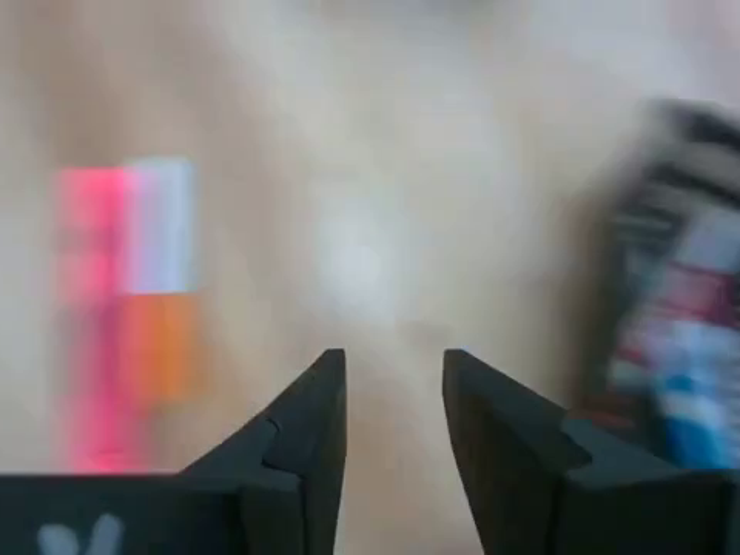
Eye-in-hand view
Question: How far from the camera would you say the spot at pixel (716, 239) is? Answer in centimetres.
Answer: About 21.2 cm.

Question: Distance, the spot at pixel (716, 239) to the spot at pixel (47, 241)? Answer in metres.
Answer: Approximately 0.261 m.

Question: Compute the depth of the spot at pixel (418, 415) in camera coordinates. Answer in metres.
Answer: Looks like 0.191 m.

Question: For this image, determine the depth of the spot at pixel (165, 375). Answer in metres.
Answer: The depth is 0.171 m.

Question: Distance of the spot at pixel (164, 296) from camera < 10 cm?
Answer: nope

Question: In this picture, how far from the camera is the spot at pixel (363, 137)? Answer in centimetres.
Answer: 20.7 cm from the camera.

